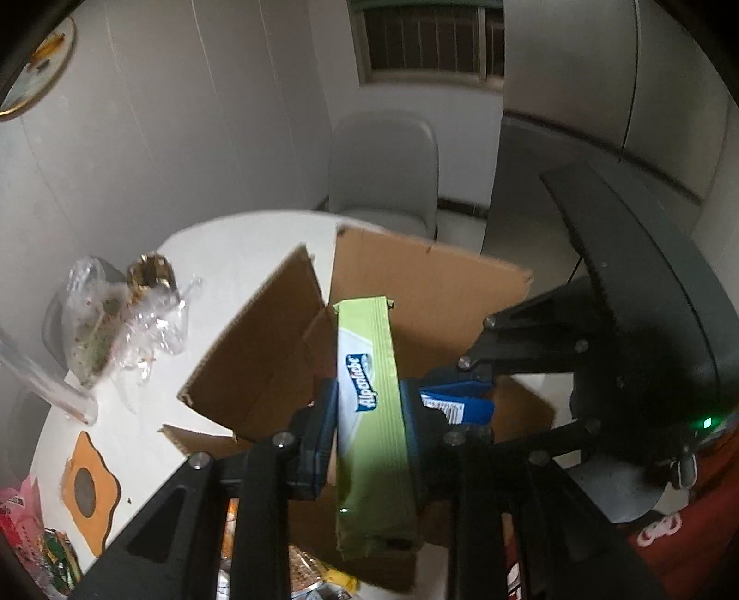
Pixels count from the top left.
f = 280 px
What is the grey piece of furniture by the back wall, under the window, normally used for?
It is a chair, normally used for sitting on.

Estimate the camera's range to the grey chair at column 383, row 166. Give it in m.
0.905m

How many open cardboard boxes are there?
There is one open cardboard box.

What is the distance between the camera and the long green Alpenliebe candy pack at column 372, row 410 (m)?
0.100m

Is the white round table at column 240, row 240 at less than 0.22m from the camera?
no

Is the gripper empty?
No, it is holding a pack.

